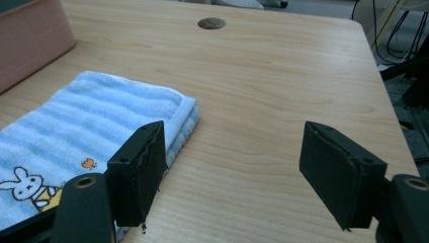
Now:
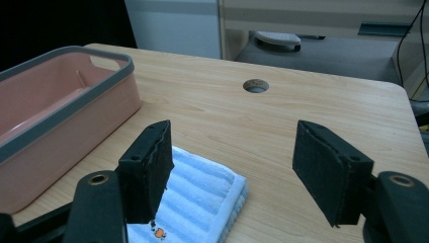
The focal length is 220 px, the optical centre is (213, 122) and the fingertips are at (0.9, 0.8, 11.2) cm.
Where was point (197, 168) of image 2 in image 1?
[139, 95]
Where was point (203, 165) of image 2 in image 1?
[146, 91]
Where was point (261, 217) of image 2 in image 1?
[214, 140]
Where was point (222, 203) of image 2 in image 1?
[166, 124]
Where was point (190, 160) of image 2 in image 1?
[131, 88]
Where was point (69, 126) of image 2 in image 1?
out of view
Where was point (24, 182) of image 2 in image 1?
out of view
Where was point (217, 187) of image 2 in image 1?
[160, 109]
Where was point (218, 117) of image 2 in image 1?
[168, 52]
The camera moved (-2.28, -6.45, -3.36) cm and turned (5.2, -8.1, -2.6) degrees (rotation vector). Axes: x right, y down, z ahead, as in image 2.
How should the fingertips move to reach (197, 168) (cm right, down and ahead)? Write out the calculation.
In image 1: (139, 95)
Lens distortion: small
With the camera's turn undone = (139, 95) rotated by (-5.2, 8.1, 2.6) degrees = (173, 113)
Disparity in y = 113 - 168 = -55 px
Pixels from centre = 113 - 122 = -9 px
Depth = (focal length * move down - pixels from centre * move ahead) / disparity = (220 * (-6.45) - (-9) * (-3.36)) / (-55) = (-1419 - 30.24) / (-55) = -1449.24 / (-55) = 26.3 cm
Right of the camera = (x - centre x) * depth / focal length = (197 - 213) * 26.3 / 220 = -1.9 cm
Down from the camera = (y - centre y) * depth / focal length = (168 - 122) * 26.3 / 220 = 5.5 cm
Offset = (right, down, depth) - fingertips = (-1.9, 5.5, 26.3) - (0.9, 0.8, 11.2) = (-2.8, 4.7, 15.1) cm
Between the fingers? no
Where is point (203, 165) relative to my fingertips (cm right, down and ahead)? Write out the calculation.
In image 1: (146, 91)
Lens distortion: small
With the camera's turn undone = (146, 91) rotated by (-5.2, 8.1, 2.6) degrees = (180, 110)
Disparity in y = 110 - 165 = -55 px
Pixels from centre = 110 - 122 = -12 px
Depth = (focal length * move down - pixels from centre * move ahead) / disparity = (220 * (-6.45) - (-12) * (-3.36)) / (-55) = (-1419 - 40.32) / (-55) = -1459.32 / (-55) = 26.5 cm
Right of the camera = (x - centre x) * depth / focal length = (203 - 213) * 26.5 / 220 = -1.2 cm
Down from the camera = (y - centre y) * depth / focal length = (165 - 122) * 26.5 / 220 = 5.2 cm
Offset = (right, down, depth) - fingertips = (-1.2, 5.2, 26.5) - (0.9, 0.8, 11.2) = (-2.1, 4.4, 15.3) cm
Between the fingers? no
